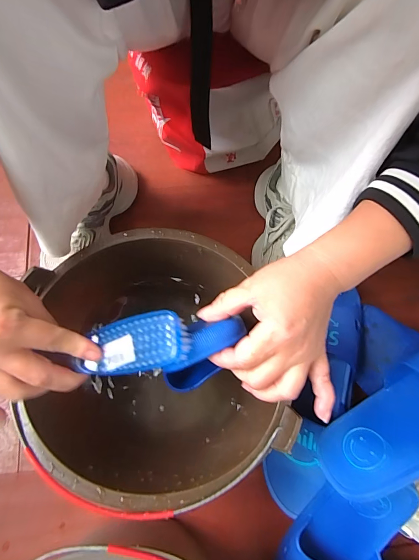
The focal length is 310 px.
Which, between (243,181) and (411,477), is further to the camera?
(243,181)

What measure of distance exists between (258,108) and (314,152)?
0.891 feet

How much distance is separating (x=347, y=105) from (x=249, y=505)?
0.548m

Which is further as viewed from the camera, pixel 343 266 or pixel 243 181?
pixel 243 181

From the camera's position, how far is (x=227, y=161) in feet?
2.043

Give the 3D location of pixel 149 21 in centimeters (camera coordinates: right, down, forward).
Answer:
(-6.2, -26.4, 32.3)

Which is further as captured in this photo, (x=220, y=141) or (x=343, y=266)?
(x=220, y=141)

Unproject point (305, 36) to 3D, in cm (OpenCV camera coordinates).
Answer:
(7.1, -18.1, 23.8)

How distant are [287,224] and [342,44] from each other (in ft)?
0.934

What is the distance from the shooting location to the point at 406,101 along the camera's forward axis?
0.729ft

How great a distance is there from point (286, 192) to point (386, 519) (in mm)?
425

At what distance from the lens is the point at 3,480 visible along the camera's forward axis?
0.464m

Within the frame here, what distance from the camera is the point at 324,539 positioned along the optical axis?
405 millimetres

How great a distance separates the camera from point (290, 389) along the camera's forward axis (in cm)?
23.6

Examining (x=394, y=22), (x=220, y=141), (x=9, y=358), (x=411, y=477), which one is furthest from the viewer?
(x=220, y=141)

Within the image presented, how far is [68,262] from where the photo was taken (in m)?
0.349

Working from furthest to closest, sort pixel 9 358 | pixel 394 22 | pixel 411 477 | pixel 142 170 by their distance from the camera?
pixel 142 170 → pixel 411 477 → pixel 9 358 → pixel 394 22

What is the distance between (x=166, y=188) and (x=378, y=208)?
0.451 meters

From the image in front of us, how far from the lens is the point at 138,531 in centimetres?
42.9

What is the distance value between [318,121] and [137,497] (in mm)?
379

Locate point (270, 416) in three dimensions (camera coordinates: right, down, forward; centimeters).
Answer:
(6.3, 14.1, 32.5)

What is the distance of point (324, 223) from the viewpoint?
1.075 ft

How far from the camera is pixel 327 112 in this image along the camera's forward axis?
0.268 metres
